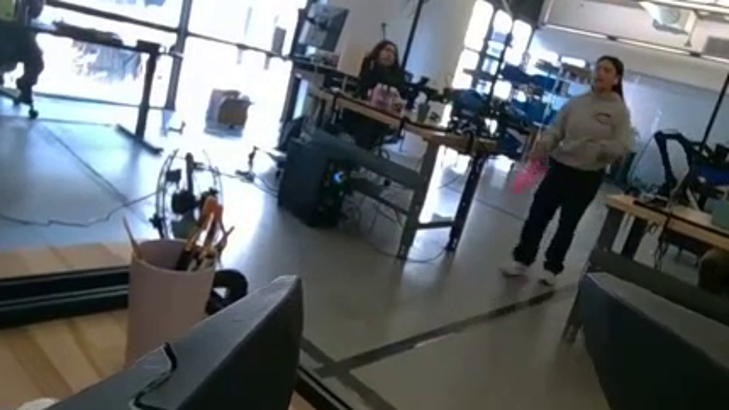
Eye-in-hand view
camera to pixel (53, 73) distance pls Answer: 4.33 metres
Less than 1 metre between the lens and pixel (599, 244)? Answer: No
Distance of pixel (517, 293) from the lens? Answer: 3.36 metres
Is pixel (568, 197) at a shallower depth than pixel (65, 380)? Answer: No
Guess how far pixel (189, 178) is from the lens. Answer: 2.56 metres
